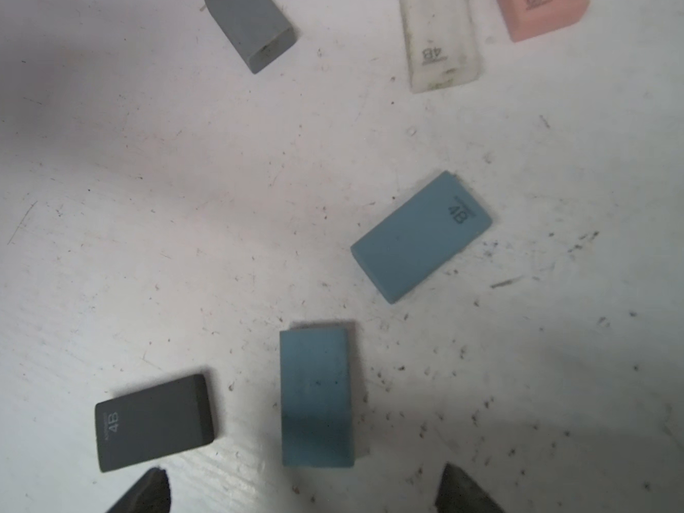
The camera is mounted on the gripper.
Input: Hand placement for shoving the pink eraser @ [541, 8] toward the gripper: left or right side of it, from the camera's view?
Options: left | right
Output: right
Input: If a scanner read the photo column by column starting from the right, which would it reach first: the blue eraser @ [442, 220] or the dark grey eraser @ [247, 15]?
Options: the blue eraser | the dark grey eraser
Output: the blue eraser
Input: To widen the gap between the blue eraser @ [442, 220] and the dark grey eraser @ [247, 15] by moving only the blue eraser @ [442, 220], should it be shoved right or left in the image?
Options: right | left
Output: right
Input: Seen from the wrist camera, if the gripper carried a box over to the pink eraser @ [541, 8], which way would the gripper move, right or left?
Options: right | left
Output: right
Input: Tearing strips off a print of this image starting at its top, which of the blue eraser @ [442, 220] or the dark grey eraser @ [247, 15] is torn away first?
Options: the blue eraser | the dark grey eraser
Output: the dark grey eraser
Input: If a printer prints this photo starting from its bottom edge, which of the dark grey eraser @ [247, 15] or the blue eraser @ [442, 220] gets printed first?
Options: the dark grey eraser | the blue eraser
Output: the blue eraser
